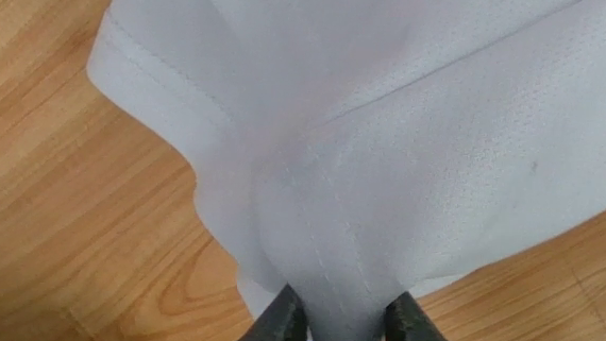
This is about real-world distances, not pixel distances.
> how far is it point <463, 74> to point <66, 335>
Around 19.1 centimeters.
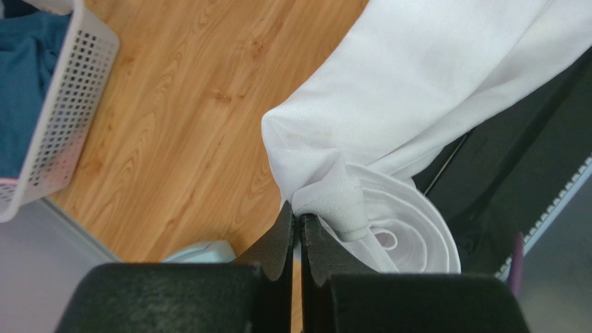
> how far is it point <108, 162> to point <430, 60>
Around 51.7 centimeters.
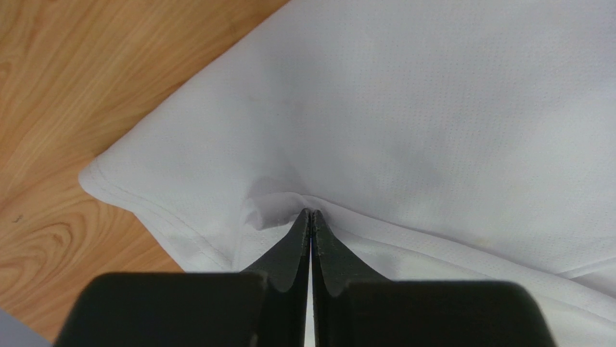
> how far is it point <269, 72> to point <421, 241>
Around 10.2 centimeters.
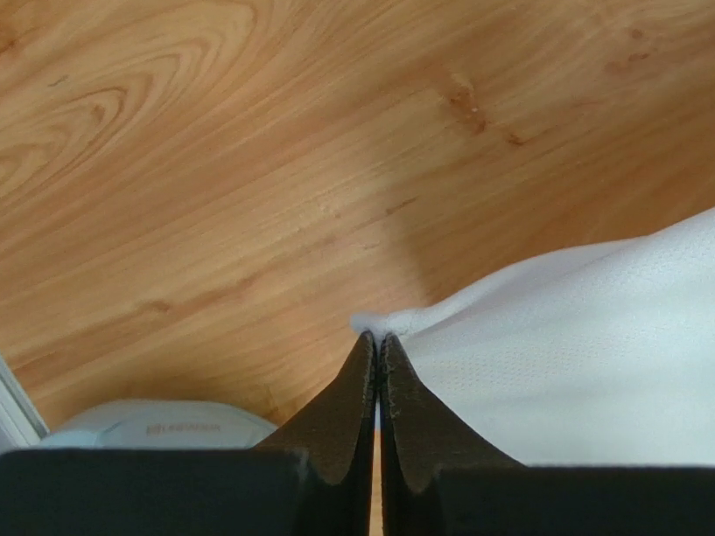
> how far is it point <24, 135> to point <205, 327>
Around 14.9 centimeters.
